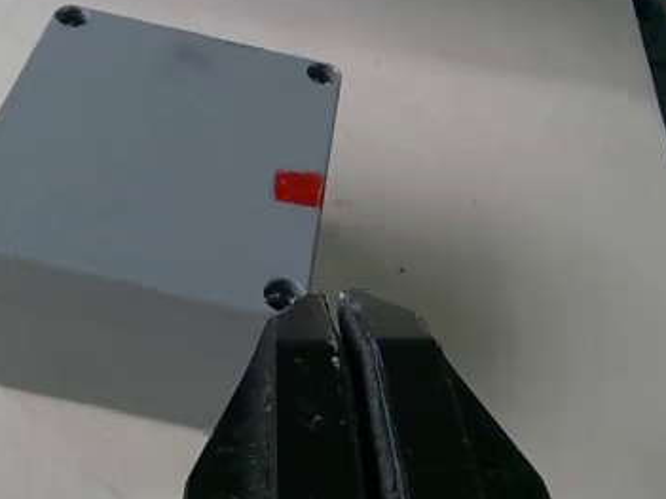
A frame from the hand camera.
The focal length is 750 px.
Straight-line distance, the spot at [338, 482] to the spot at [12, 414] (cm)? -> That's roughly 13.2 cm.
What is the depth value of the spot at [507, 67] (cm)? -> 29.3 cm from the camera.
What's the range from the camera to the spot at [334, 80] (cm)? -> The depth is 18.2 cm.
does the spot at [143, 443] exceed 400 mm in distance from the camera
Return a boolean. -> False
